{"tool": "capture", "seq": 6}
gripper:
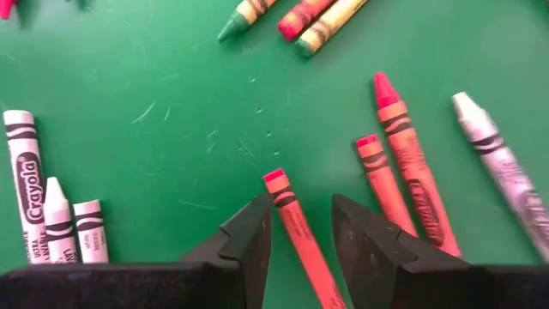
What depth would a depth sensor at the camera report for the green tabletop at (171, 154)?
11.7 centimeters
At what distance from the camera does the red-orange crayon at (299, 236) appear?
11.2 centimeters
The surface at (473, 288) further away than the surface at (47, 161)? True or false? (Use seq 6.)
false
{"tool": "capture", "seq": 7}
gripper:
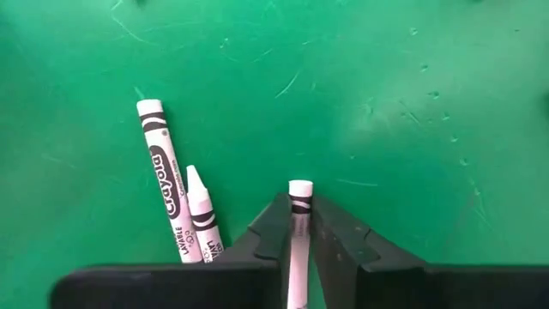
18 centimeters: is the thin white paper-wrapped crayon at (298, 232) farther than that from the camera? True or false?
false
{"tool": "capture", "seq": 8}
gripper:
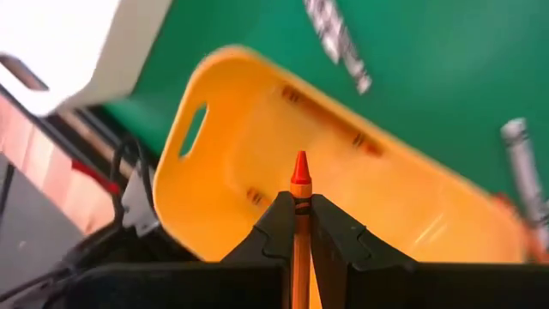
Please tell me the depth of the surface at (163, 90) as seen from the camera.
27.5 centimeters
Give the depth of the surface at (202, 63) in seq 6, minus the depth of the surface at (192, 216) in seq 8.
-11.2 centimeters
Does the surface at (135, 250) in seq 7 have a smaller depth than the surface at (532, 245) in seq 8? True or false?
true
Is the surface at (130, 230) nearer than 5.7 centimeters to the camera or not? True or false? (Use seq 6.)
false
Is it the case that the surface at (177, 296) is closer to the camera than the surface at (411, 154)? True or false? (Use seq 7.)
true
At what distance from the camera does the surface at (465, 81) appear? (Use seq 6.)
11.9 centimeters
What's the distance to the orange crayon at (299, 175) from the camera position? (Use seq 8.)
9.7 centimeters
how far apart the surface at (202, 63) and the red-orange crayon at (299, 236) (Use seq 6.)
8.3 centimeters
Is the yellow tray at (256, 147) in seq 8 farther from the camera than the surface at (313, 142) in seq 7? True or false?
true
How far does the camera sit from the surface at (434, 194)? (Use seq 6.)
11.1 centimeters
